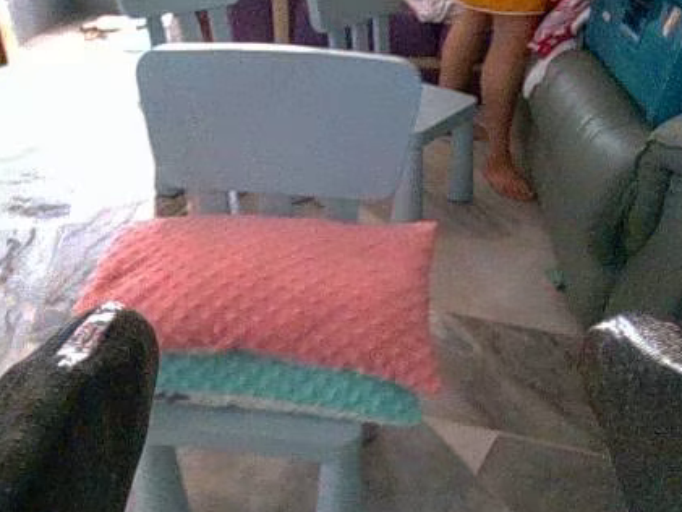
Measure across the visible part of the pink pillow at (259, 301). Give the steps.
True span: about 40.3 cm
Edges: (82, 295), (428, 307)
Span in the image = sqrt((428 - 82)^2 + (307 - 295)^2) = 346 px
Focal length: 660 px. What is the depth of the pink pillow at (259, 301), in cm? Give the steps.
Distance = focal length * true span / span in the image = 660 * 40.3 / 346 = 76.9 cm
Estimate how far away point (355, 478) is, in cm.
83.6
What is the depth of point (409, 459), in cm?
111.8
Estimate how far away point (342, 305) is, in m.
0.733
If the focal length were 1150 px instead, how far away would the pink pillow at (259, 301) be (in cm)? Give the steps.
Distance = focal length * true span / span in the image = 1150 * 40.3 / 346 = 133.9 cm
